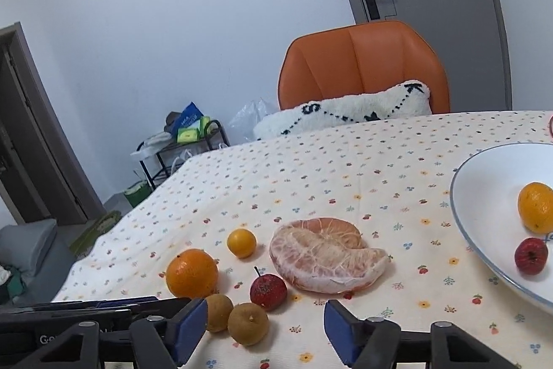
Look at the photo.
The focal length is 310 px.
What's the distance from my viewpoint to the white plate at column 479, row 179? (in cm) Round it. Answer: roughly 21 cm
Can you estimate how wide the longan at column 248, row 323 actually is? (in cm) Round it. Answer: roughly 3 cm
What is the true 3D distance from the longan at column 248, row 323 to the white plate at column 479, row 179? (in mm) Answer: roughly 211 mm
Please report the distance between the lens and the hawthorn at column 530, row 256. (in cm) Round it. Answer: roughly 14 cm
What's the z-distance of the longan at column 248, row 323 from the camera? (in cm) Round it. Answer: roughly 19 cm
